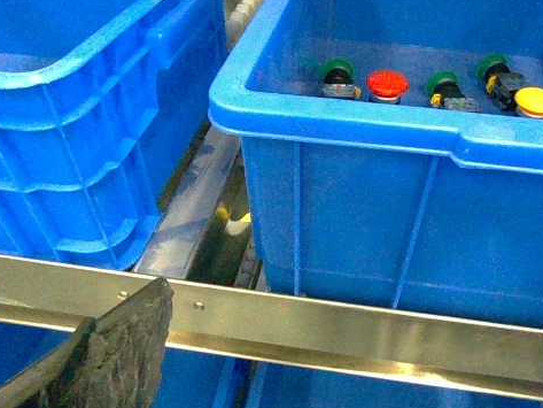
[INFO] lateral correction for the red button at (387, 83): right
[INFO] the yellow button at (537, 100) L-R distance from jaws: right: 8.3 in
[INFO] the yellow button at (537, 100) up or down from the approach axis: down
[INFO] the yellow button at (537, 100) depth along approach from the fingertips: 14.2 in
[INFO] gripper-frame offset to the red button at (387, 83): right: 2.4 in, down: 2.2 in, forward: 14.5 in
